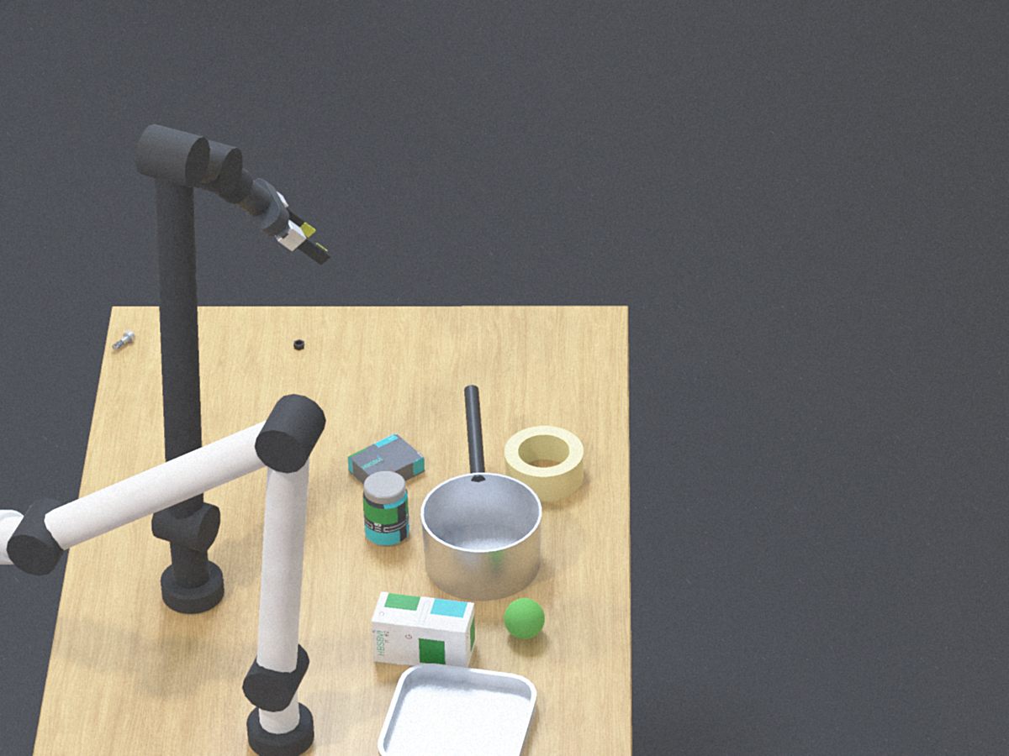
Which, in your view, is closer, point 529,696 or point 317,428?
point 317,428

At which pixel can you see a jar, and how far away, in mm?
[385,508], 5029 mm

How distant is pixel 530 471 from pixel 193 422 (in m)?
0.568

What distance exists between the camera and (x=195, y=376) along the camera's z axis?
187.64 inches

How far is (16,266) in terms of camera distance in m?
6.868

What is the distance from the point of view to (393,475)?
16.583ft

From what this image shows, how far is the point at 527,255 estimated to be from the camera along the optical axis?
686.6 cm

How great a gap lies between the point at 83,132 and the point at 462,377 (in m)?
2.068

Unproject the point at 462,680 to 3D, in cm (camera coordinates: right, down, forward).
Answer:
(-5.7, 41.5, 485.1)

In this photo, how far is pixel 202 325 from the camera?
18.013ft

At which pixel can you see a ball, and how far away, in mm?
(524, 618), 4884 mm

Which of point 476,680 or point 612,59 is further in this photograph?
point 612,59

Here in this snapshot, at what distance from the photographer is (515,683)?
483.2cm

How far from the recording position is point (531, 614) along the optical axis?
16.034 feet

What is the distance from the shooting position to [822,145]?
7137mm

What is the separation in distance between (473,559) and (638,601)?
119.0 cm

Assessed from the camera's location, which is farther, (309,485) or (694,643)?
(694,643)

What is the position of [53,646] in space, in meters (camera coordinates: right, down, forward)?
(-0.627, 0.373, 4.928)

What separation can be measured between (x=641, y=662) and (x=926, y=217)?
1.390 meters
